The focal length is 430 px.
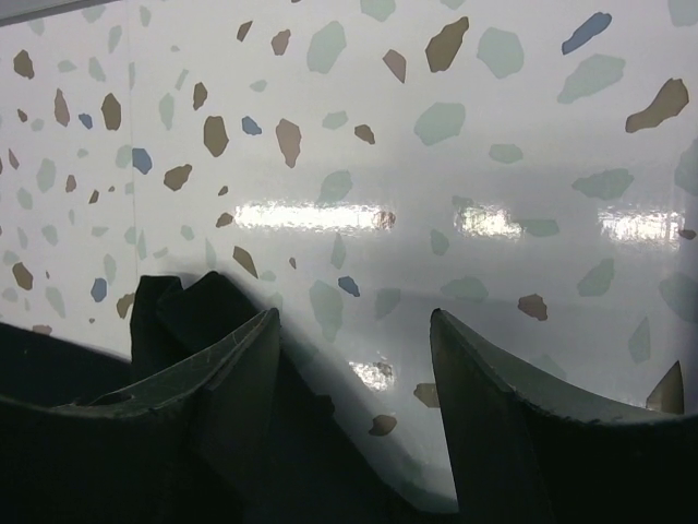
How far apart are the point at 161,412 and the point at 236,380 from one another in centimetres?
3.4

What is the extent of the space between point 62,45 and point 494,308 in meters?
0.27

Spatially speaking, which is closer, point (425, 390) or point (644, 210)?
point (644, 210)

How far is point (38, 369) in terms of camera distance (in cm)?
27.2

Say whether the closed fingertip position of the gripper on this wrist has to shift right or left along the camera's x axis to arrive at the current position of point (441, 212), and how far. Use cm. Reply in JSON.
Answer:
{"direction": "right", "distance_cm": 3.3}

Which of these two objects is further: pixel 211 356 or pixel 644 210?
pixel 644 210

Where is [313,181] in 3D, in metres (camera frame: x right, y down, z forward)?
(-0.019, -0.037, 0.185)

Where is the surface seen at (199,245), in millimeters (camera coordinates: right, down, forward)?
(-79, -12, 213)

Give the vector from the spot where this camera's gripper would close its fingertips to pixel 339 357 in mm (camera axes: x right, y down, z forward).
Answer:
(-7, 21, 40)

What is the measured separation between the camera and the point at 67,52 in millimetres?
233

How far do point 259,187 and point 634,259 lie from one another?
15.1cm

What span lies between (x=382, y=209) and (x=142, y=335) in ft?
0.40

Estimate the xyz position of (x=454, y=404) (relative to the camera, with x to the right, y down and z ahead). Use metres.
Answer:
(0.026, 0.036, 0.114)

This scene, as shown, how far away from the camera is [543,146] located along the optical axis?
149mm

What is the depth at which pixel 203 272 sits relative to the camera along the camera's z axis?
8.42 inches

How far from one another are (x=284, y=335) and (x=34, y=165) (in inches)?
7.62

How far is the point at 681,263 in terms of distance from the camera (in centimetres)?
13.8

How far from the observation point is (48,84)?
9.52 inches

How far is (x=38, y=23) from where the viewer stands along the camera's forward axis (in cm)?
23.9

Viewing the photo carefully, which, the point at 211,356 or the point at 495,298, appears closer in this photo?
the point at 211,356

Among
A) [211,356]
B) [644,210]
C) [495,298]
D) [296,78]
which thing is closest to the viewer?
[211,356]

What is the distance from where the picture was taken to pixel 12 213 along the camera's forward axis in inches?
10.58

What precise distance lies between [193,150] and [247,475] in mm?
157

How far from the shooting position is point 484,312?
0.16m

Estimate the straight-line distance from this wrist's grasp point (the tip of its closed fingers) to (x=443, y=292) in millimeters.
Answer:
41

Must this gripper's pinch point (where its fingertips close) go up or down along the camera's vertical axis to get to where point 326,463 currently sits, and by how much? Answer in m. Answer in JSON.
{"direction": "down", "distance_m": 0.062}

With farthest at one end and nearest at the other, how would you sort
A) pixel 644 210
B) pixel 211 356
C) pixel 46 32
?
pixel 46 32 > pixel 644 210 > pixel 211 356
